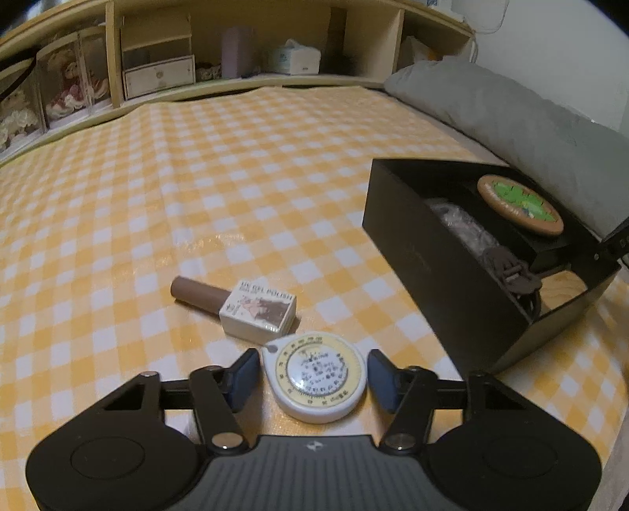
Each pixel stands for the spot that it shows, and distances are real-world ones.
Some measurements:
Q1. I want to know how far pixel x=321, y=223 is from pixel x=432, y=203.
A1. 4.4 inches

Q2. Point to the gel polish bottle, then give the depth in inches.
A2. x=244, y=309, 6.6 inches

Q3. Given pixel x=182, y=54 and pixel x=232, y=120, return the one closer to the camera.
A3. pixel x=232, y=120

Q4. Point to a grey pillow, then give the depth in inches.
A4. x=511, y=122, 16.4 inches

